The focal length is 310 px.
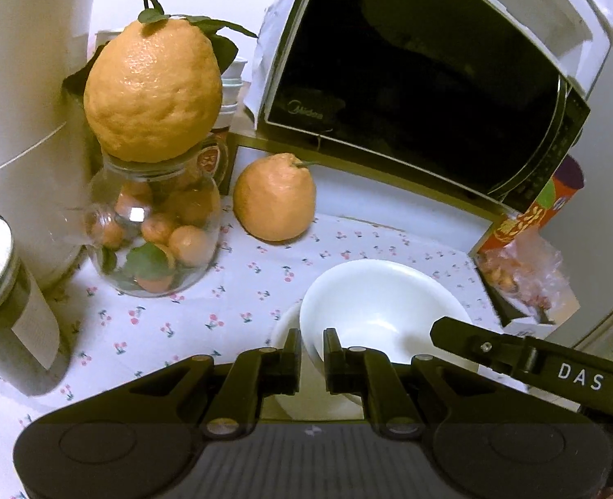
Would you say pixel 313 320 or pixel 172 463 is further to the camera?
pixel 313 320

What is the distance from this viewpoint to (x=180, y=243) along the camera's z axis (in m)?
0.252

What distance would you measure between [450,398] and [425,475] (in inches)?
1.09

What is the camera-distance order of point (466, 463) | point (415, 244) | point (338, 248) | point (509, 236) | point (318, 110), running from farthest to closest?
point (509, 236) → point (415, 244) → point (338, 248) → point (318, 110) → point (466, 463)

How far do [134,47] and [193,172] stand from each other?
4.82 inches

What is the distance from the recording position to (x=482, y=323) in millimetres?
371

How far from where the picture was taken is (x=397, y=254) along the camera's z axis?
0.420 meters

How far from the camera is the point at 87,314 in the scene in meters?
0.208

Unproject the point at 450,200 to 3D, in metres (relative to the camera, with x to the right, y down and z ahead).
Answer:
(0.232, -0.082, 0.452)

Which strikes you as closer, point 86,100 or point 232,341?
point 86,100

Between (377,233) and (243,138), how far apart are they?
0.755 ft

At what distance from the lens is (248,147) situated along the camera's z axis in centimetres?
37.2

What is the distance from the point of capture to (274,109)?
0.960 feet

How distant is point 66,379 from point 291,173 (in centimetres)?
28.2

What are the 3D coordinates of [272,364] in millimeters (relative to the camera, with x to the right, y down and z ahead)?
(-12, 39, 99)

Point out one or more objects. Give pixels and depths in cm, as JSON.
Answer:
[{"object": "microwave", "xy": [417, 90], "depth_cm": 28.3}, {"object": "large orange", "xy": [275, 196], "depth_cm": 30.4}, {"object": "white bowl", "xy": [380, 303], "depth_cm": 21.4}]

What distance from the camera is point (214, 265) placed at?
0.293 meters

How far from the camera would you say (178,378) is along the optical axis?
7.9 cm
